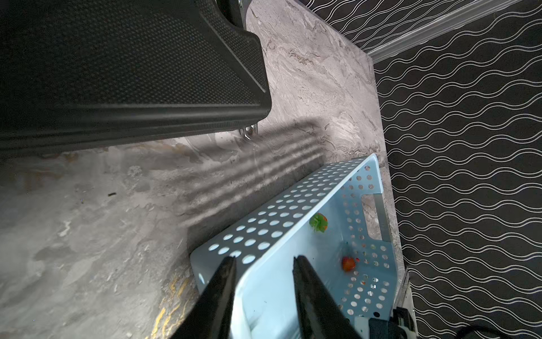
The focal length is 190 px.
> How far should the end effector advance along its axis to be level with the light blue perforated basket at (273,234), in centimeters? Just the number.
4.8
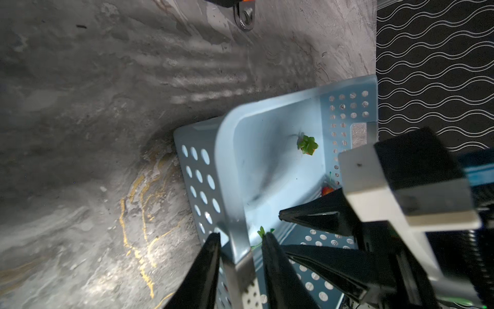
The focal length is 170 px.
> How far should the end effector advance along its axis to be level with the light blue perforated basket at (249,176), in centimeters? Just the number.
10.2
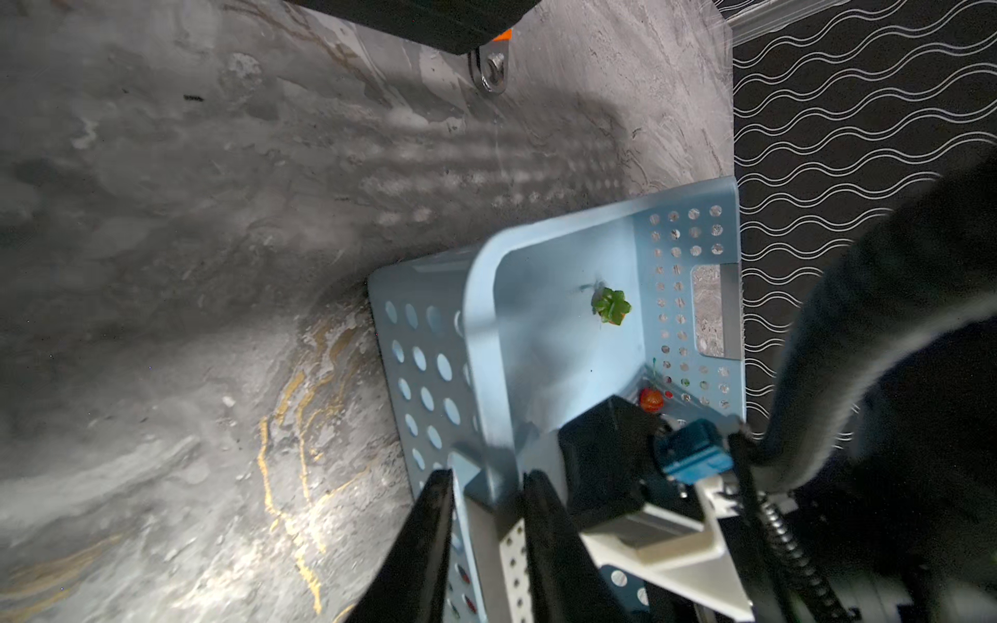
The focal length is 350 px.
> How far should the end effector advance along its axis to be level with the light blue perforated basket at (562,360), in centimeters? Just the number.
14.2
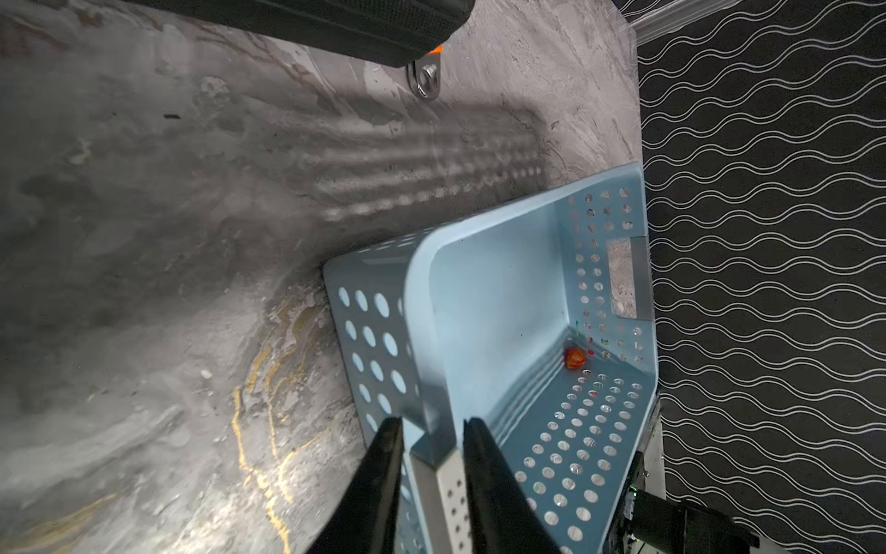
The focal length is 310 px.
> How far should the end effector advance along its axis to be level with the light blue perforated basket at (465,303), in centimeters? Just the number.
12.7
